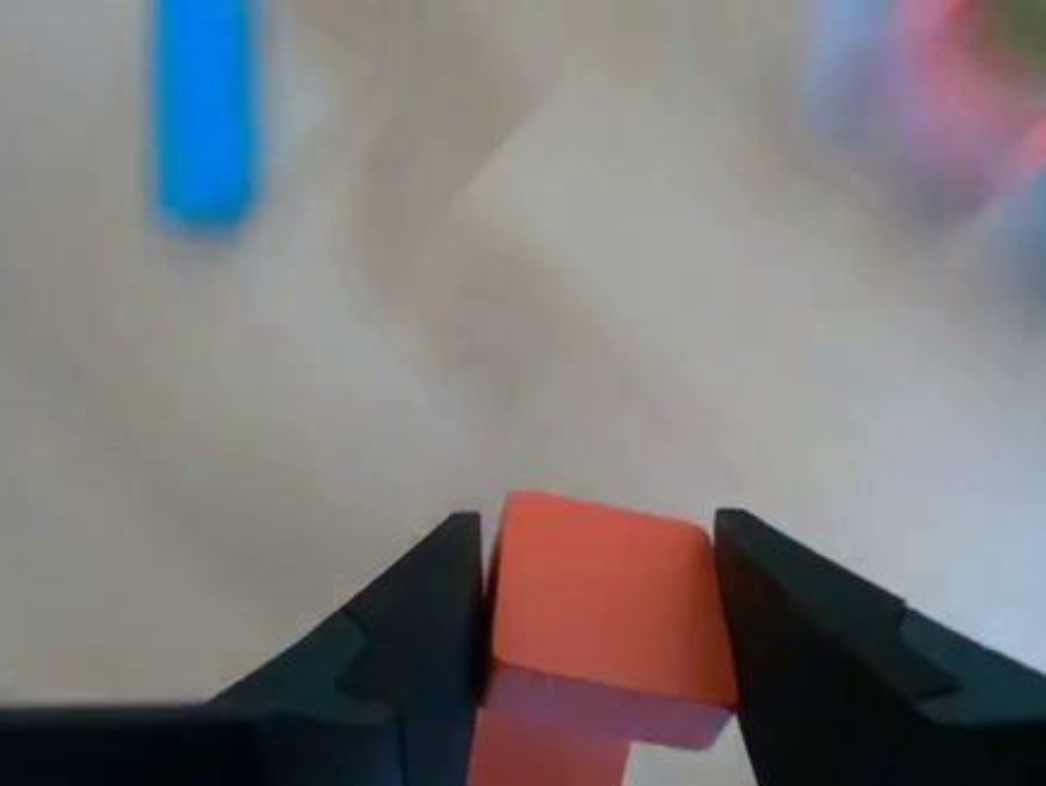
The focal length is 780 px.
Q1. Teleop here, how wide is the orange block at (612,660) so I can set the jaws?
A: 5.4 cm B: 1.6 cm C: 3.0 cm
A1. C

